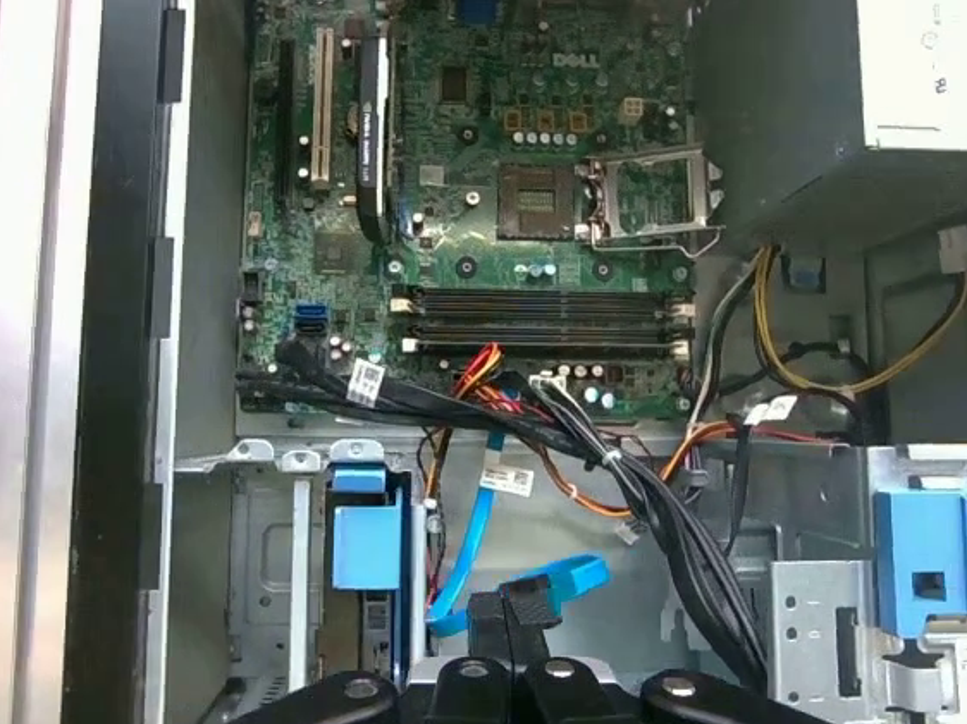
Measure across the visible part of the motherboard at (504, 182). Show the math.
True span ≈ 24.3 cm
Edge pixels: (248, 168), (702, 194)
Apparent span = √((702 − 248)² + (194 − 168)²) = 455 px
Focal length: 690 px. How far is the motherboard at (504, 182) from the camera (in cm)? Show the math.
Distance = focal length × true span ÷ apparent span = 690 × 24.3 ÷ 455 = 36.9 cm
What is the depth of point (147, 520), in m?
0.20
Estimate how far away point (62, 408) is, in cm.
37.3
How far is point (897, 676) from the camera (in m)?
0.22
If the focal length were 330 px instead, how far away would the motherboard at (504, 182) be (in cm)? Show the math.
Distance = focal length × true span ÷ apparent span = 330 × 24.3 ÷ 455 = 17.6 cm
